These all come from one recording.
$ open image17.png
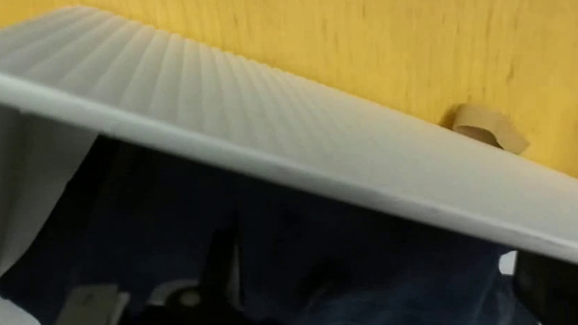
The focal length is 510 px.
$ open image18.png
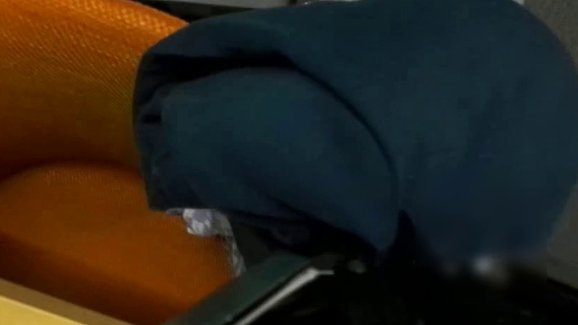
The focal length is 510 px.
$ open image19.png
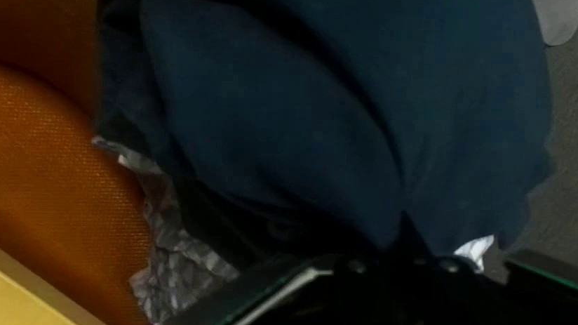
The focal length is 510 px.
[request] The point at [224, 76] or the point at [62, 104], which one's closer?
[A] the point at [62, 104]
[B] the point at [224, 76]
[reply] [B]
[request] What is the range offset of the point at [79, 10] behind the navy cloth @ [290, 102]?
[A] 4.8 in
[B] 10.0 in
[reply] [B]
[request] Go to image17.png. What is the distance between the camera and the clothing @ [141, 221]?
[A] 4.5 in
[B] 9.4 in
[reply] [B]
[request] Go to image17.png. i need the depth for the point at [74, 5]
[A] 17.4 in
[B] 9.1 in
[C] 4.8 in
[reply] [B]
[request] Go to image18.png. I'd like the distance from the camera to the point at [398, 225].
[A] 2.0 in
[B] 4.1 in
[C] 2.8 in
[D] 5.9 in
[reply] [D]
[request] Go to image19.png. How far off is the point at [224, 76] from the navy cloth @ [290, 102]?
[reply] 0.7 in
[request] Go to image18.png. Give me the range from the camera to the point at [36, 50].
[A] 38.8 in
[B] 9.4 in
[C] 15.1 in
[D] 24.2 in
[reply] [C]
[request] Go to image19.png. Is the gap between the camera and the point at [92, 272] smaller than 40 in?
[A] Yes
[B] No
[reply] [A]
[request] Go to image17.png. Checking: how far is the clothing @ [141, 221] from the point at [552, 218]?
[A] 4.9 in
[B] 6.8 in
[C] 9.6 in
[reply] [B]
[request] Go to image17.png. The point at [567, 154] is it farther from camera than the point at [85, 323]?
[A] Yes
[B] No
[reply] [A]
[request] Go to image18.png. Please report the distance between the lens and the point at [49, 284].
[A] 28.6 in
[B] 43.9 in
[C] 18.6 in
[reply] [A]
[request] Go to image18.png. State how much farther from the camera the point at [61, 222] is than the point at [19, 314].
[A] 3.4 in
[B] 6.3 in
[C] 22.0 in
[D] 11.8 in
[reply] [D]
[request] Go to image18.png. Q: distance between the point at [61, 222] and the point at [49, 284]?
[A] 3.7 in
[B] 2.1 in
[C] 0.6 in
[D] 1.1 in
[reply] [A]
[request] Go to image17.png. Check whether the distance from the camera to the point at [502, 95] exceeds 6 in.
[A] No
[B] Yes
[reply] [B]
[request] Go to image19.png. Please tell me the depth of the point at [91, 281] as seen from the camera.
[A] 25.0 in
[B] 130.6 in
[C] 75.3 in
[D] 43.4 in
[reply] [A]
